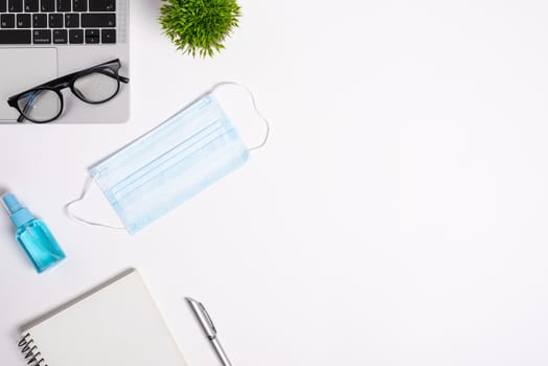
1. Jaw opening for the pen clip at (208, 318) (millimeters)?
6 mm.
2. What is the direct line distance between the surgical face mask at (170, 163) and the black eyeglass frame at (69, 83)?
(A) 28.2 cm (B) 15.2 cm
B
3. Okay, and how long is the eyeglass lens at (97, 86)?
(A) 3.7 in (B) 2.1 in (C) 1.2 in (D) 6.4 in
B
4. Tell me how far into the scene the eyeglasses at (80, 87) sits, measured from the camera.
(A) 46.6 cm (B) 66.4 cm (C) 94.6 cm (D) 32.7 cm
C
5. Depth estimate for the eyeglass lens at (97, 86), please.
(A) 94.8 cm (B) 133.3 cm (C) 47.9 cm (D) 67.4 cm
A
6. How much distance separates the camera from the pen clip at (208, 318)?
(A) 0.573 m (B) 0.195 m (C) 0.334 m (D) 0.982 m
D
